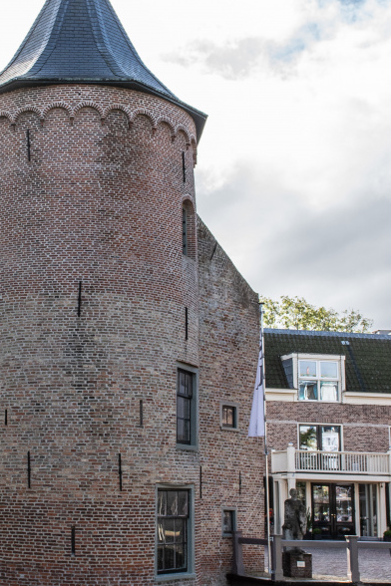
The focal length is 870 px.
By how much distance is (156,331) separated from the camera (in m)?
14.3

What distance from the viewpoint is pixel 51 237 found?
13.9 metres

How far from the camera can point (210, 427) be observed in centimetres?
1663

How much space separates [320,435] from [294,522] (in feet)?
32.4

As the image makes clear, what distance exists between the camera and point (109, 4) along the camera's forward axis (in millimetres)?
16713

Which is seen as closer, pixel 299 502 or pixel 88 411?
pixel 88 411

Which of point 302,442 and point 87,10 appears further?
point 302,442

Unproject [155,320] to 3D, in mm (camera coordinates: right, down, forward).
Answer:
(-669, 437, 14349)

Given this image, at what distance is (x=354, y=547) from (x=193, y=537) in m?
2.96

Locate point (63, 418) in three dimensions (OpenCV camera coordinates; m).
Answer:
(-2.03, 1.90, 13.47)

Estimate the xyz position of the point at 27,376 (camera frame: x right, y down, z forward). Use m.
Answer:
(-2.64, 1.30, 13.68)

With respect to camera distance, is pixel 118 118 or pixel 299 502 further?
pixel 299 502

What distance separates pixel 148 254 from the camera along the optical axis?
14420 millimetres

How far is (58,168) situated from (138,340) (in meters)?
3.08

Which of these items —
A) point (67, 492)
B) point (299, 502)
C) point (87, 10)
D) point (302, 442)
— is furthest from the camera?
point (302, 442)

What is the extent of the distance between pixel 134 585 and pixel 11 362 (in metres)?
3.82

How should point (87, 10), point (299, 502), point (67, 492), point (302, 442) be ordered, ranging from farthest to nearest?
1. point (302, 442)
2. point (299, 502)
3. point (87, 10)
4. point (67, 492)

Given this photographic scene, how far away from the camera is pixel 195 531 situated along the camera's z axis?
15044mm

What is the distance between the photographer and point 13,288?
45.9 feet

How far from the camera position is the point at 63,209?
13949 mm

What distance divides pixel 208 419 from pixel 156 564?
11.3 ft

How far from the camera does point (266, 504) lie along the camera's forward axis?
18623 mm

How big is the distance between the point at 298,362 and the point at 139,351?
15.1 metres
